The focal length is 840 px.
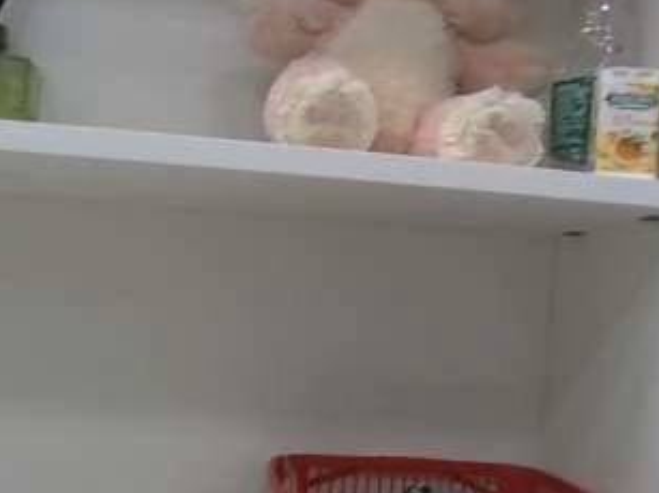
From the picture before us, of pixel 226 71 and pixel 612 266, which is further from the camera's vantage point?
pixel 226 71

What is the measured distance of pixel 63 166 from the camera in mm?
549

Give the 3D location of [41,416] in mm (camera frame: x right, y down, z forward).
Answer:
(-250, 148, 717)

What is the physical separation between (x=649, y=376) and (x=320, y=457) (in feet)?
0.95

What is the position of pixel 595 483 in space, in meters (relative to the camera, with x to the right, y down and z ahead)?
(0.210, 0.187, 0.647)

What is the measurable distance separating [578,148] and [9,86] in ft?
1.47

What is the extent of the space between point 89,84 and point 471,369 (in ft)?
1.39

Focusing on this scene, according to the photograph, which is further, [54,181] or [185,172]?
[54,181]

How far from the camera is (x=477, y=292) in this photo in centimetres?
77.2

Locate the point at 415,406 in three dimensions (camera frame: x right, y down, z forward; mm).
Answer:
(78, 147, 758)

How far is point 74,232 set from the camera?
28.71 inches

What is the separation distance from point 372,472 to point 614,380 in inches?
9.03

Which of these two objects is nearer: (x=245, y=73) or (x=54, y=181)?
(x=54, y=181)

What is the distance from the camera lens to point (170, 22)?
0.75 metres

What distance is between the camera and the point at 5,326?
0.72m

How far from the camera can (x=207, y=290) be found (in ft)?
2.43

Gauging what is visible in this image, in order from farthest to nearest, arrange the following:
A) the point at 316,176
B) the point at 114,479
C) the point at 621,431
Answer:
1. the point at 114,479
2. the point at 621,431
3. the point at 316,176

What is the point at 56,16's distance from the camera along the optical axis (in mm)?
741

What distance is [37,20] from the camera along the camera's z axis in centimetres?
73.8

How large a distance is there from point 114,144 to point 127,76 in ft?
0.87

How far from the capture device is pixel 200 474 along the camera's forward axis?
2.395 ft

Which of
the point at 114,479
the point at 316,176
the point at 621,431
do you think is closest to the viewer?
the point at 316,176

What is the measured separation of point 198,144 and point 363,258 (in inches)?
11.04
